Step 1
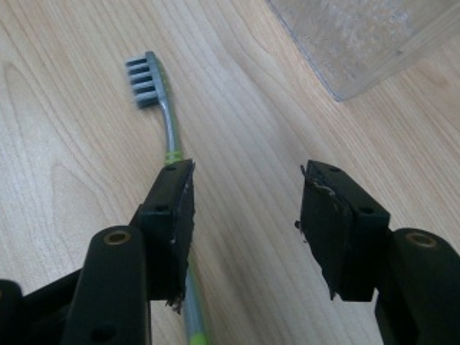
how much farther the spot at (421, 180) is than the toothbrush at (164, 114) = 0.026 m
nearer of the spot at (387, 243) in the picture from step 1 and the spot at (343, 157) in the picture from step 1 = the spot at (387, 243) in the picture from step 1
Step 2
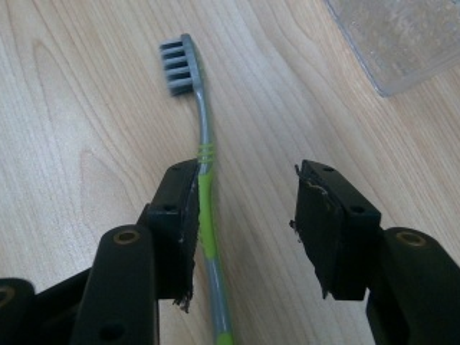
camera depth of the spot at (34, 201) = 0.137 m
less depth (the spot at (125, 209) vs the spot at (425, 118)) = the spot at (125, 209)
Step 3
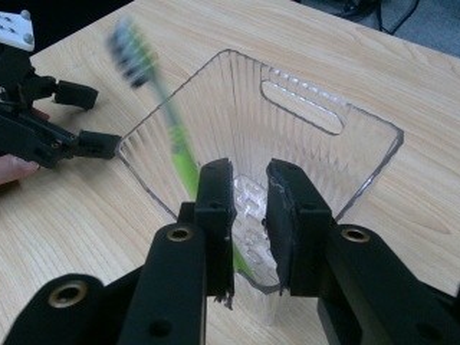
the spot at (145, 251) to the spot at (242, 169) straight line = 0.102 m
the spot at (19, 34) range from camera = 0.219 m
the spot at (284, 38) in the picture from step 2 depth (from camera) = 0.168 m
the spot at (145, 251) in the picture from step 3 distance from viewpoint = 0.240 m
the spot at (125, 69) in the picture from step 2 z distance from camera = 0.152 m
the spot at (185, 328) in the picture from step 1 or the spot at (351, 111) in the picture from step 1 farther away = the spot at (351, 111) in the picture from step 1
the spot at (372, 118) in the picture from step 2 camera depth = 0.169 m
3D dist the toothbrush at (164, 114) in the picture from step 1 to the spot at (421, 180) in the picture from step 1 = 0.148 m
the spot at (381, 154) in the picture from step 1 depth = 0.181 m
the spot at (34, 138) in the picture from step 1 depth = 0.149 m
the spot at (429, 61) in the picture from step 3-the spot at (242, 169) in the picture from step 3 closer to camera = the spot at (242, 169) in the picture from step 3
